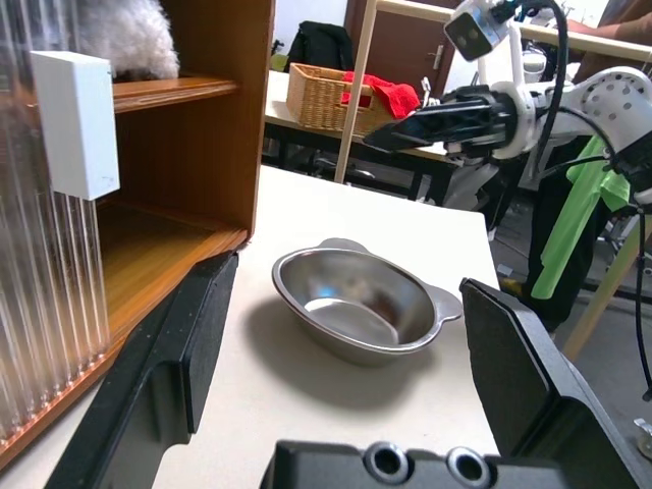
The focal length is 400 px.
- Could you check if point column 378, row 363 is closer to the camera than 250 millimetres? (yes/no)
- no
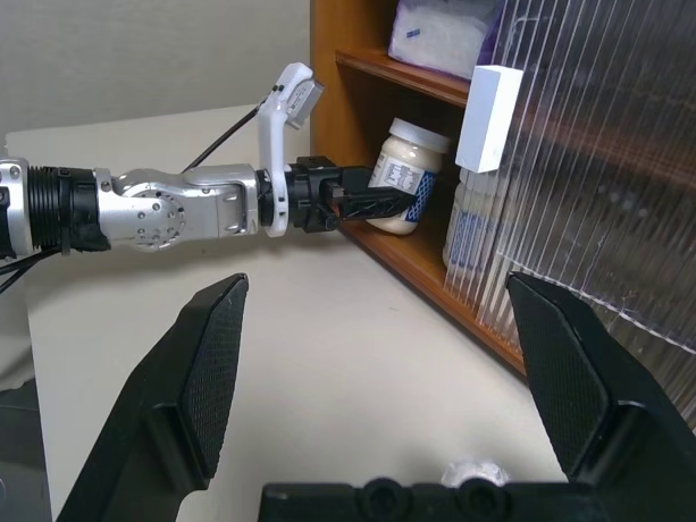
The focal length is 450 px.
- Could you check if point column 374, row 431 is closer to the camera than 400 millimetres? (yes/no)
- yes
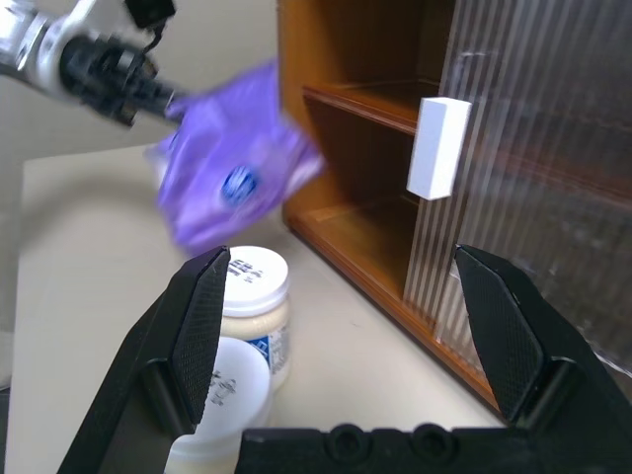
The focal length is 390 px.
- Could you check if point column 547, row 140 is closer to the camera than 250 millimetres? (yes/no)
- yes
